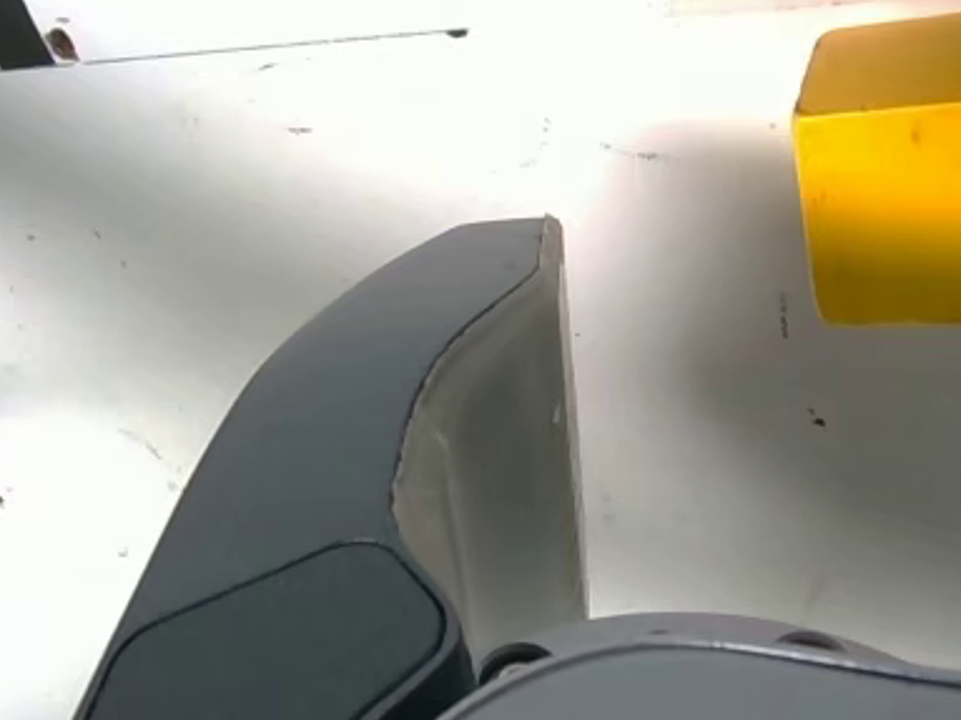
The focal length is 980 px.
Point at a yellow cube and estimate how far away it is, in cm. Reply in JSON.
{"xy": [939, 171], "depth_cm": 15.1}
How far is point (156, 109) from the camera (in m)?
0.249
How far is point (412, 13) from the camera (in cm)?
21.0
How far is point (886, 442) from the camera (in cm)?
23.4
